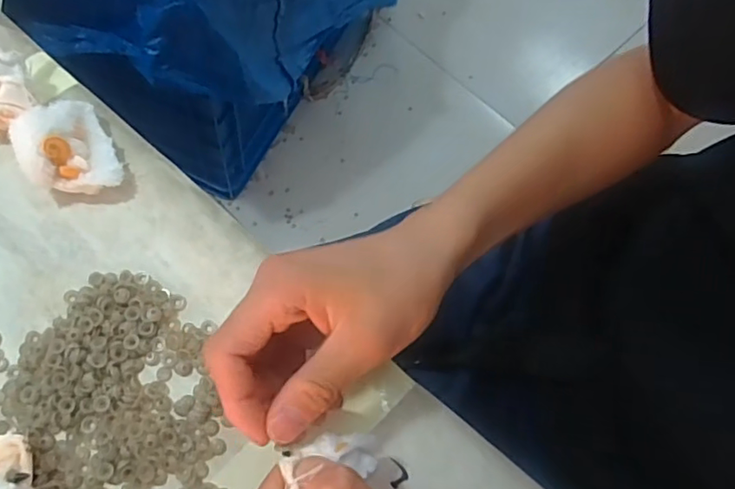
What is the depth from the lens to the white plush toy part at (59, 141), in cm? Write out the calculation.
Opposite edges: (12, 149), (116, 149)
Physical span across the line of sight ≈ 6.7 cm
Span in the image = 116 - 12 = 104 px
Focal length ≈ 560 px
Depth = focal length * physical span / span in the image = 560 * 6.7 / 104 = 36.1 cm
